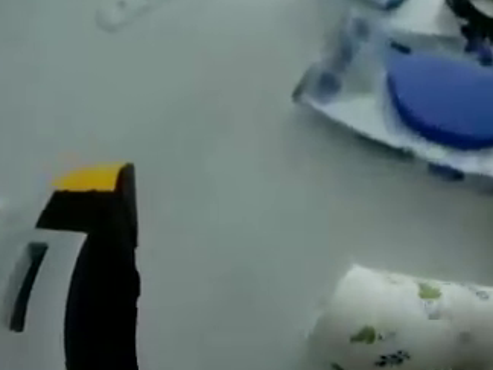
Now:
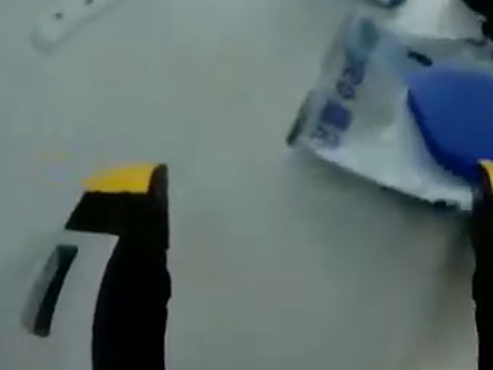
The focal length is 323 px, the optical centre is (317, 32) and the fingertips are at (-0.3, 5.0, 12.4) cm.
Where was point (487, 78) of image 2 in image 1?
[457, 66]
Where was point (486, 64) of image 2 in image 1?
[458, 55]
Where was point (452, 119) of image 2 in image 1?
[422, 95]
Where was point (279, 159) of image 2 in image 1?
[284, 112]
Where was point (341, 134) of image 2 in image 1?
[333, 96]
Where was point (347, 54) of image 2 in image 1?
[342, 42]
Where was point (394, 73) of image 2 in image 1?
[378, 58]
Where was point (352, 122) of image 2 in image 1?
[341, 89]
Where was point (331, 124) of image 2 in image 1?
[326, 88]
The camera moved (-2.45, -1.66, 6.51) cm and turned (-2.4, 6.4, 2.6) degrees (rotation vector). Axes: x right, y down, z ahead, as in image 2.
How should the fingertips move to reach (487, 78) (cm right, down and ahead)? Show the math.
Same point in image 1: (457, 66)
Lens distortion: too large to triangulate
Depth ≈ 18.4 cm
Right of the camera ≈ 10.9 cm
Down from the camera ≈ 3.0 cm
Offset = (right, down, depth) − fingertips = (10.9, 3.0, 18.4) − (-0.3, 5.0, 12.4) = (11.2, -2.0, 6.0) cm
Would closing now pinch that exact spot? no
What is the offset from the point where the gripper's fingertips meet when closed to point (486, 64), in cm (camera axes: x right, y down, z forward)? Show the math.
Same point in image 1: (458, 55)
Lens distortion: too large to triangulate
Depth ≈ 19.7 cm
Right of the camera ≈ 11.5 cm
Down from the camera ≈ 2.2 cm
Offset = (right, down, depth) − fingertips = (11.5, 2.2, 19.7) − (-0.3, 5.0, 12.4) = (11.8, -2.8, 7.3) cm
Would closing now pinch that exact spot? no
